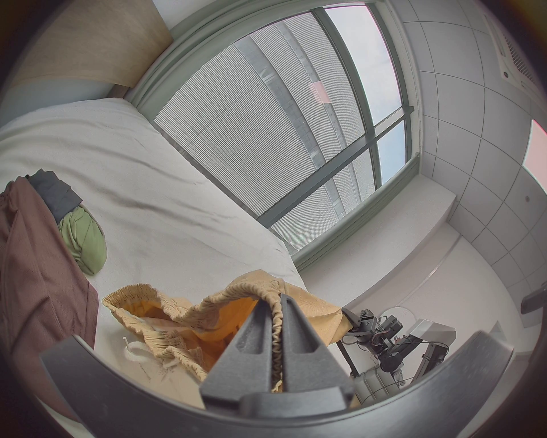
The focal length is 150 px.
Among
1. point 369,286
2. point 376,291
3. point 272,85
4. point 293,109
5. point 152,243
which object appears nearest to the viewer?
point 152,243

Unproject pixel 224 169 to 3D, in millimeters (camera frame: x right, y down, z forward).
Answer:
(-413, -422, 1181)

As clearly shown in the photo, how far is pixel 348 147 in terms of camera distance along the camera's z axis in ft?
4.809

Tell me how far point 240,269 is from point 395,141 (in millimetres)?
2534

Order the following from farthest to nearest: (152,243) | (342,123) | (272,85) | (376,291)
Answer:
(376,291) > (342,123) > (272,85) > (152,243)

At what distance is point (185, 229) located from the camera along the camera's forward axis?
1.614 ft

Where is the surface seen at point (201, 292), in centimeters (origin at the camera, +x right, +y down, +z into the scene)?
(-21.0, 21.2, 37.8)

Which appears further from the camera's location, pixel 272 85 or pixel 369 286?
pixel 369 286

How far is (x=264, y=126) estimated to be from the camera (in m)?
1.089

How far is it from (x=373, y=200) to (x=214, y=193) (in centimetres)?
200.9

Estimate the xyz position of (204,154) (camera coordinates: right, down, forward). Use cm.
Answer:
(-54.3, -51.3, 104.1)

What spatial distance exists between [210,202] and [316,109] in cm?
121.5

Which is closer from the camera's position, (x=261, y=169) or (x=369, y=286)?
(x=261, y=169)

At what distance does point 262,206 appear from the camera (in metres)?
1.560

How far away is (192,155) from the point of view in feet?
3.309

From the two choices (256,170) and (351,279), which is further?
(351,279)

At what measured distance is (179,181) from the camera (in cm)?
64.9

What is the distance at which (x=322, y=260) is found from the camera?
214.9 cm

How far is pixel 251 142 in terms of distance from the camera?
1133 mm

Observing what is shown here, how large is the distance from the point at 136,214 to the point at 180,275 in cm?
21.6

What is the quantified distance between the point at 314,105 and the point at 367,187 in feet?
4.489

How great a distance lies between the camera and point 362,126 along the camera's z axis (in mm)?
1383

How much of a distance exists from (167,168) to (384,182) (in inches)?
104.38
